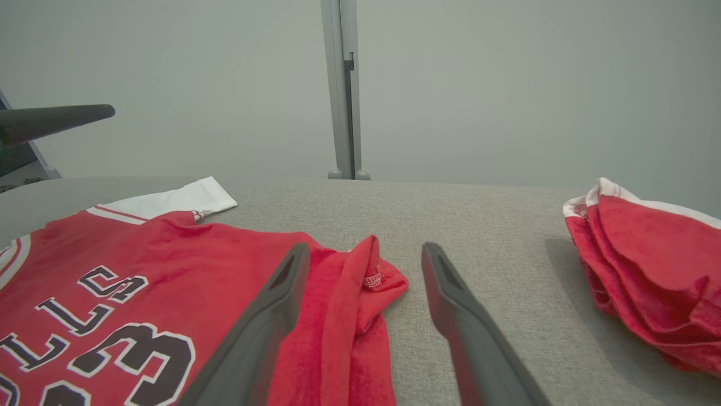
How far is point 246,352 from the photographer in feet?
0.199

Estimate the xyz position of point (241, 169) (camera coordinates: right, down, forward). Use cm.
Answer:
(-33.5, -9.4, 78.4)

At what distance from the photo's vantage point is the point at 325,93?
66.0 cm

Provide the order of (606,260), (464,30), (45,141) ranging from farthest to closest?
(45,141)
(464,30)
(606,260)

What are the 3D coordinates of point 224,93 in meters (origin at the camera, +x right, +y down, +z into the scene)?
(-0.332, -0.265, 0.690)

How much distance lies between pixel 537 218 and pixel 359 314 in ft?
0.788

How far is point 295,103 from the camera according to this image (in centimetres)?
68.0

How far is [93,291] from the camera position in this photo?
204mm

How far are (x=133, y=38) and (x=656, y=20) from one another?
1.087 m

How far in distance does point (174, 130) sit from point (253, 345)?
874mm

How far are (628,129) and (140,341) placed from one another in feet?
2.826

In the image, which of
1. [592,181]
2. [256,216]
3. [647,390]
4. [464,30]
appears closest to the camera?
[647,390]

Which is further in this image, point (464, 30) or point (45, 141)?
point (45, 141)

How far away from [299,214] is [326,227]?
0.141ft

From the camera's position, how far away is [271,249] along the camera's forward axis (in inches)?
9.49

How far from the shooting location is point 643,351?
16.3 centimetres

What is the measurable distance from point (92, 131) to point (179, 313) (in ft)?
3.070

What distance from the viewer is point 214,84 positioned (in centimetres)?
68.4

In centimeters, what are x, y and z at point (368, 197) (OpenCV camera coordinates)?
(0.8, -0.6, 34.6)

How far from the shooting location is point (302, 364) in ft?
0.491

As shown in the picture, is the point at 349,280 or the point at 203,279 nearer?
the point at 349,280

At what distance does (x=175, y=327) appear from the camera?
0.174 metres

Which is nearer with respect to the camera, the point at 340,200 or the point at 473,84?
the point at 340,200
